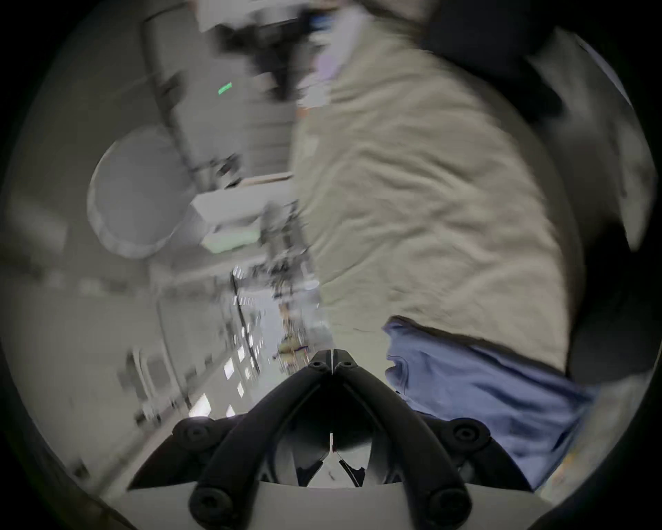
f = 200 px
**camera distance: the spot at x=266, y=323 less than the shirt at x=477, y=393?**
no

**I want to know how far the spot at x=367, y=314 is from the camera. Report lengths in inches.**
24.6 in

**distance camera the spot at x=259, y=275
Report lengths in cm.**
787.9 cm

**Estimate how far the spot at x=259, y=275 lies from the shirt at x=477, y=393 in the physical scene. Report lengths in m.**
8.325 m

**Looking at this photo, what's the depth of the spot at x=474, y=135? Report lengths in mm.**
172 mm

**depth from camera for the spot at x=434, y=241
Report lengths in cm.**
29.7 cm

